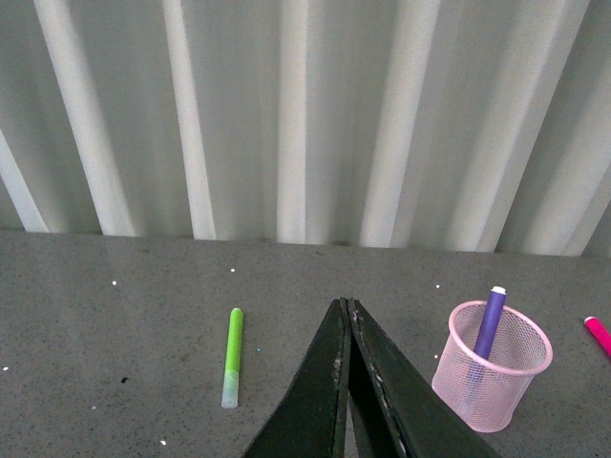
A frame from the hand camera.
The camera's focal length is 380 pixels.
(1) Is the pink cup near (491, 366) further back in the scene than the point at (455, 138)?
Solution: No
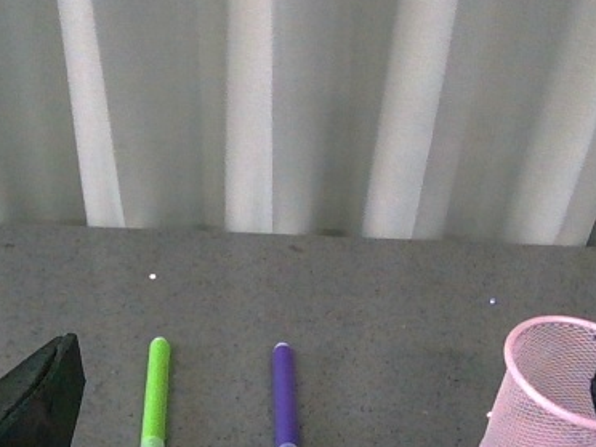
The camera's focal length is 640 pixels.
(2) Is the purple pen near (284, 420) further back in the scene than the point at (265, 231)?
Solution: No
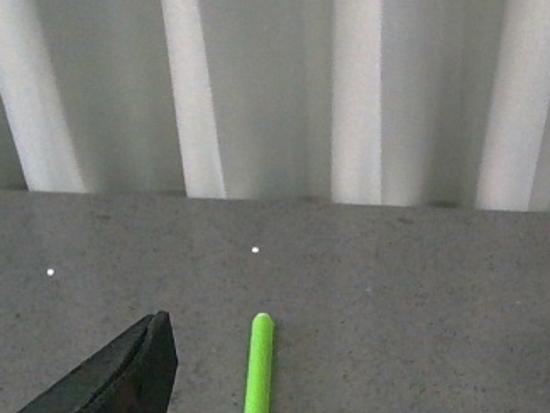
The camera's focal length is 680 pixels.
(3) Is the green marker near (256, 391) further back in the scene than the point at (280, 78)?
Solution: No
